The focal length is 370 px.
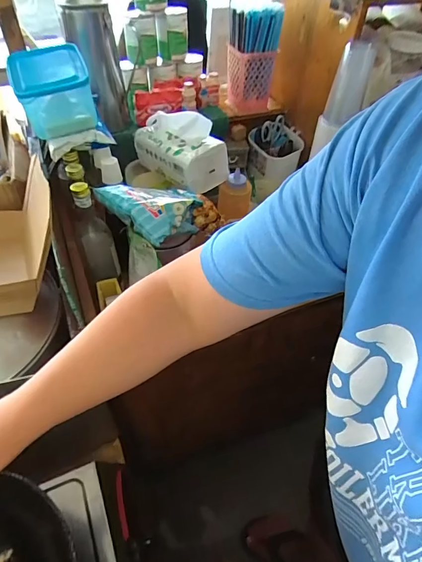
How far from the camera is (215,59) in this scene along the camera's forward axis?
100.6 cm

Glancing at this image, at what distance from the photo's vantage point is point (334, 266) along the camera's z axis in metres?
0.30

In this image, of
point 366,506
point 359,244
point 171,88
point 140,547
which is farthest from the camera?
point 171,88

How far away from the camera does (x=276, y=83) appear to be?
3.134 ft

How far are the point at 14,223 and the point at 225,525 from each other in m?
1.40

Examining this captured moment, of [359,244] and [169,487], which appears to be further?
[169,487]

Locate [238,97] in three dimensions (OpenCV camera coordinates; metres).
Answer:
(0.072, -0.480, 0.957)

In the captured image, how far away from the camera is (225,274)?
33.1 centimetres

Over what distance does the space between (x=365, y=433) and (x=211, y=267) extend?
8.23 inches

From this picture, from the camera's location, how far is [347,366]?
1.008 ft

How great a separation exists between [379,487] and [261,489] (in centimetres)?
137.2

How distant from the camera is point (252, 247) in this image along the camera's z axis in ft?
1.04

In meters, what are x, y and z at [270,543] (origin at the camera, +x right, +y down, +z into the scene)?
(0.189, 0.839, 1.168)

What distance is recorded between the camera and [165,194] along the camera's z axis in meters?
0.63

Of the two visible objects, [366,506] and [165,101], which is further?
[165,101]

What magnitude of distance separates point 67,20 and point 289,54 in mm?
511

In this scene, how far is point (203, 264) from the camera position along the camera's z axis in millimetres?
358

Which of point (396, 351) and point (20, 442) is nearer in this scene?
point (396, 351)

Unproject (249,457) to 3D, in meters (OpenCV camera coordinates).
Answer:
(0.164, 0.741, 1.541)

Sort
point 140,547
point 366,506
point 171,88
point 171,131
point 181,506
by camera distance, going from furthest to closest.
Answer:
point 181,506 → point 171,88 → point 171,131 → point 140,547 → point 366,506

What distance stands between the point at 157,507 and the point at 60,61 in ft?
4.84

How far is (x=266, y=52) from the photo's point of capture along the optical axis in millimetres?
881

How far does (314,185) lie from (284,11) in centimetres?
77.3
